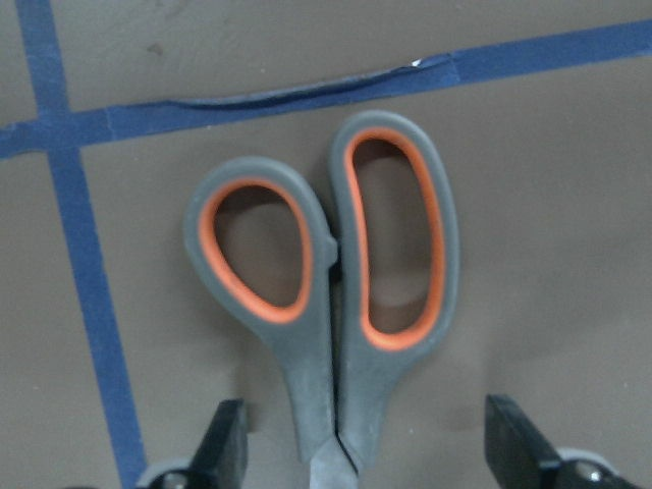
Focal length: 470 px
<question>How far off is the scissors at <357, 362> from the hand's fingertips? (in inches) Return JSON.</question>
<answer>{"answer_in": 1.2}</answer>
